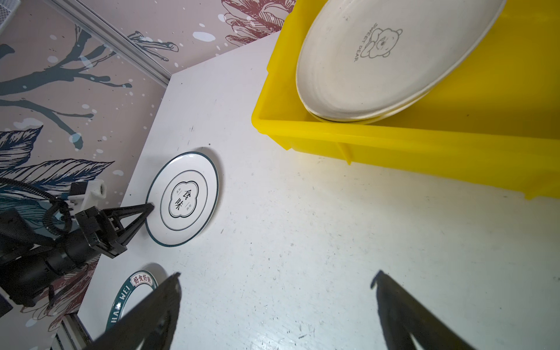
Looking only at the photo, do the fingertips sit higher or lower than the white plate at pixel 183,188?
In the photo, the fingertips appear lower than the white plate at pixel 183,188.
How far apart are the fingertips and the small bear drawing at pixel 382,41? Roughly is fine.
It measures 10 inches.
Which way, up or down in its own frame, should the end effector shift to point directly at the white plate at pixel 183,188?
The gripper should go down.
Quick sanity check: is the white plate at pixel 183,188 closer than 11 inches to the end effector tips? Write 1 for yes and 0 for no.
0
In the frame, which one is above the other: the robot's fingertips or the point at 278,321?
The robot's fingertips appear above the point at 278,321 in the frame.
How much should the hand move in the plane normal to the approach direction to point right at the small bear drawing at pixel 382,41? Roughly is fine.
It's 5 inches right and 4 inches up.
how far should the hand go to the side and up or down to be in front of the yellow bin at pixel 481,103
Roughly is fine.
Move 8 inches right and 2 inches up.
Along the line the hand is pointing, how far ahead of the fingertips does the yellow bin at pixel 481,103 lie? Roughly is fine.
Approximately 6 inches.
